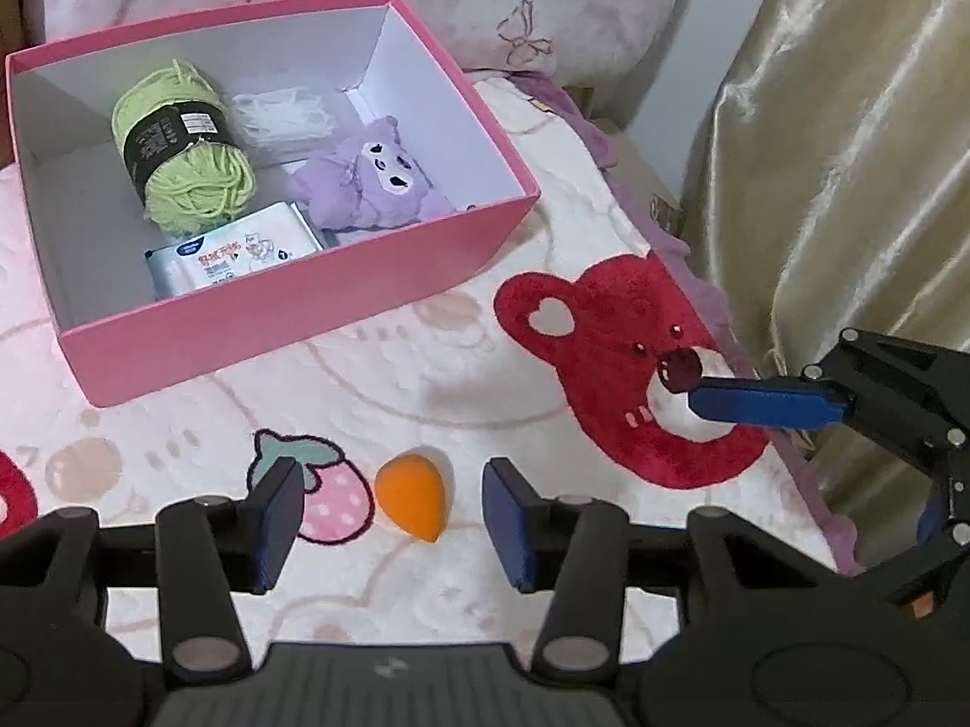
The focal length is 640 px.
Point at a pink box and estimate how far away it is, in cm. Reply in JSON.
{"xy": [297, 303], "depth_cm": 31.8}
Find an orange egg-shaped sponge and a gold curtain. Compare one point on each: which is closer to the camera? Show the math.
Orange egg-shaped sponge: at (413, 503), depth ≈ 33.9 cm
Gold curtain: at (887, 101), depth ≈ 49.3 cm
Depths: 33.9 < 49.3
Closer to the camera: orange egg-shaped sponge
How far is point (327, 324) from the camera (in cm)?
36.6
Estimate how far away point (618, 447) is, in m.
0.395
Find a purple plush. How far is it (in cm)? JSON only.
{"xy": [373, 185], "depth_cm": 39.3}
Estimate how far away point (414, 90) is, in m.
0.410
